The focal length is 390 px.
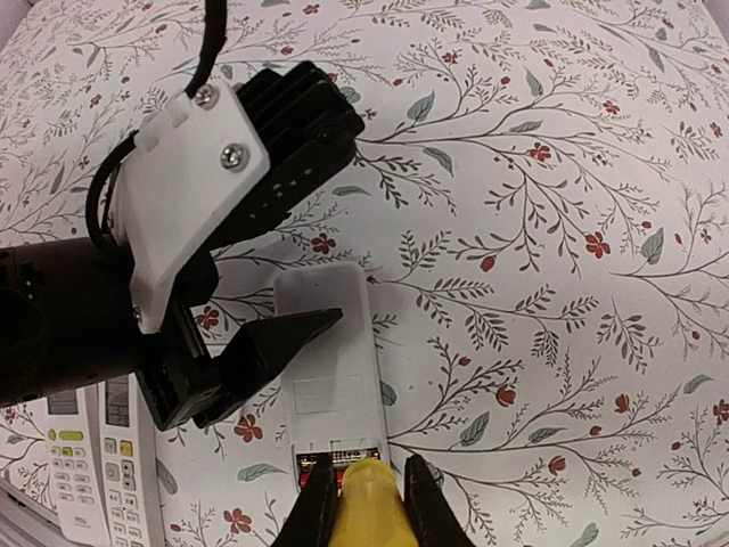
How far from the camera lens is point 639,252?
22.2cm

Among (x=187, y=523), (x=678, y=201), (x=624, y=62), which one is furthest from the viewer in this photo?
(x=624, y=62)

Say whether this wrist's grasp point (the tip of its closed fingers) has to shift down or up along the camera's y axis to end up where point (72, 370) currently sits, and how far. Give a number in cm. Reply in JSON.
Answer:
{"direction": "up", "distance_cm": 1.8}

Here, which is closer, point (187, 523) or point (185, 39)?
point (187, 523)

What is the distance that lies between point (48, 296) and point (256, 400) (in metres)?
0.14

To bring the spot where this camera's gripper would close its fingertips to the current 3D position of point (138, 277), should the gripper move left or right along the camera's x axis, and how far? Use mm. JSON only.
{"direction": "left", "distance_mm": 76}

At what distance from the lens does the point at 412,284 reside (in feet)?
0.75

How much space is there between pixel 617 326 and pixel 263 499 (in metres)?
0.24

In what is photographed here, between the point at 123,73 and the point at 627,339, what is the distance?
19.45 inches

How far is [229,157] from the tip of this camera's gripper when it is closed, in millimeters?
89

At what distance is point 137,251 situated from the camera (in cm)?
11.1

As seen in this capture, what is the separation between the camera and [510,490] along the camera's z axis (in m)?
0.19

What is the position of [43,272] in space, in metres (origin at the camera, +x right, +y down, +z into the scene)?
(-0.106, 0.000, 0.098)

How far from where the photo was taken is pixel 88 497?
0.626 ft

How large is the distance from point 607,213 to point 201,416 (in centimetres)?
27.2

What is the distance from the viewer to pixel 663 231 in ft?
0.73

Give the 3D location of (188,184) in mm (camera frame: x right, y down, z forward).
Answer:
(-49, -24, 99)

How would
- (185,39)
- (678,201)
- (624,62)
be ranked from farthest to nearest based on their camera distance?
(185,39) > (624,62) > (678,201)

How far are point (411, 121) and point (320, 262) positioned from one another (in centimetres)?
11.9

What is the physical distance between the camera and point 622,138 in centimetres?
24.5

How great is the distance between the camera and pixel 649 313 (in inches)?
8.28

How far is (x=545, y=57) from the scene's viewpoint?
0.883 feet

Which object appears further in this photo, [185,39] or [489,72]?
[185,39]

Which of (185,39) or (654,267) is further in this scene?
(185,39)

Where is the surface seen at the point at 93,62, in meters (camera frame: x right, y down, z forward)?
(-0.312, -0.240, 0.325)

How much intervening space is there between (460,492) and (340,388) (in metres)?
0.09

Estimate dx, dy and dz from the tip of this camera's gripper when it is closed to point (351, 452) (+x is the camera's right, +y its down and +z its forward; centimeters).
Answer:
(-0.9, 4.7, 10.4)
